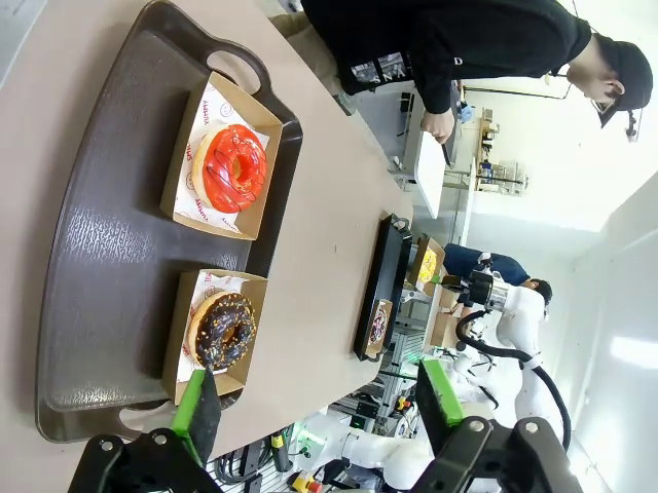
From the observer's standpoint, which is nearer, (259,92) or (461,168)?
(259,92)

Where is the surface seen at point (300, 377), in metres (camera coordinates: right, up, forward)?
(-0.042, -0.238, 0.691)

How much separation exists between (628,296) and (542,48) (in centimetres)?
373.3

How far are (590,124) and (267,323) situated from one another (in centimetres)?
551.7

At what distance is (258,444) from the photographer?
2.779 ft

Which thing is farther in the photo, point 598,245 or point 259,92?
point 598,245

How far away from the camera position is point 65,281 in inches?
9.95

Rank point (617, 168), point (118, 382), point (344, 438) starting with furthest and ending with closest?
point (617, 168)
point (344, 438)
point (118, 382)

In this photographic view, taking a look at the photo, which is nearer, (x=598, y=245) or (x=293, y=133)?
(x=293, y=133)

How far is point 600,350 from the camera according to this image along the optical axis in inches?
129.13

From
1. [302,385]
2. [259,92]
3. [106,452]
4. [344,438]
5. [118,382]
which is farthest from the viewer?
[344,438]

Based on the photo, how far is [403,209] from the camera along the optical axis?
1161mm

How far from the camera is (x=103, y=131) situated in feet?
0.856

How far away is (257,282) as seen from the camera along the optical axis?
46.1cm

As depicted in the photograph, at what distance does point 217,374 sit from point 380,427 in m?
2.679

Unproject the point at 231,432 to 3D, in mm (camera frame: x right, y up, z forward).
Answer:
(-135, -267, 502)

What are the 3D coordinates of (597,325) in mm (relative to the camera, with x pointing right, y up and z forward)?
(3239, -840, 3498)

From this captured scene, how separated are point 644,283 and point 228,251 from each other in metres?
4.078

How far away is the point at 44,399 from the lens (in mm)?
237

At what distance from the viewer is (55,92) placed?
21.2cm

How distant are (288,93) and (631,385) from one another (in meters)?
3.863

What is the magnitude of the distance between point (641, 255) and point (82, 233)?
4428 millimetres

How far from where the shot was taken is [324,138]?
62.4 centimetres
